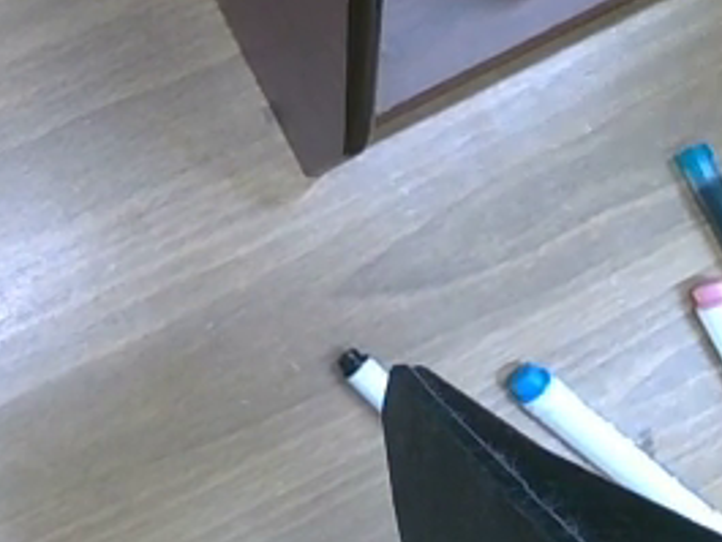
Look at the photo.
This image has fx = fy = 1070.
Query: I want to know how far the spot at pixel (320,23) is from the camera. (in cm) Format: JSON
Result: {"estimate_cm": 25.0}
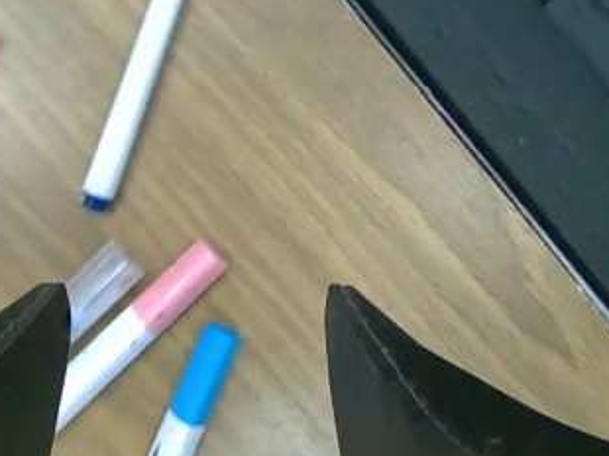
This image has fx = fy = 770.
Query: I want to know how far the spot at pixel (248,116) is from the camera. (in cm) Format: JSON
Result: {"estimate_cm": 23.6}
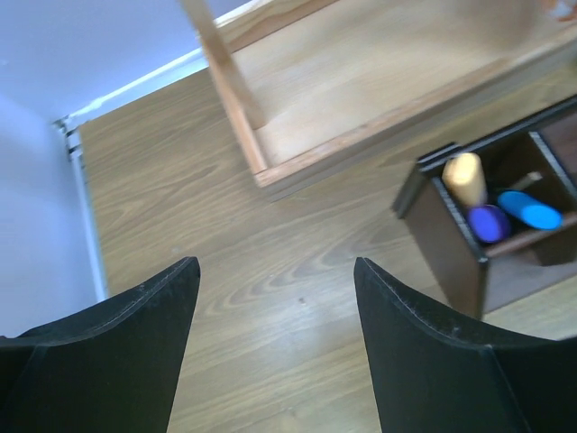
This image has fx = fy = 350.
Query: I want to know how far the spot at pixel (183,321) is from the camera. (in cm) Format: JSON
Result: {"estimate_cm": 13.0}
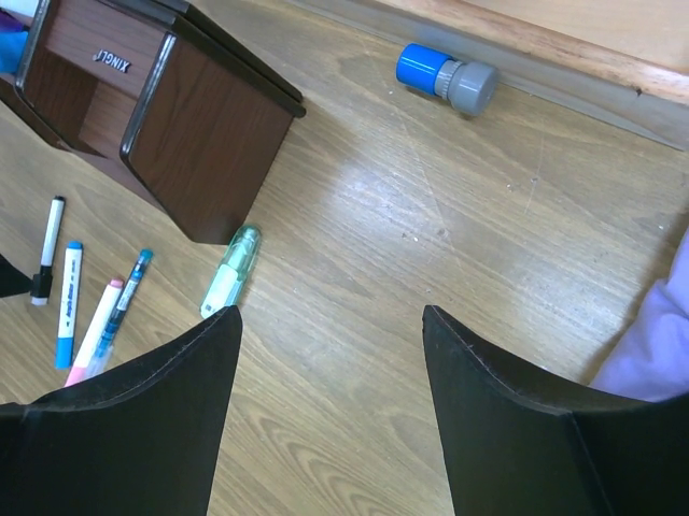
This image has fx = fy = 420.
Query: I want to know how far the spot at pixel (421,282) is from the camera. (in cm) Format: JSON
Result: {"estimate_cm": 30.6}
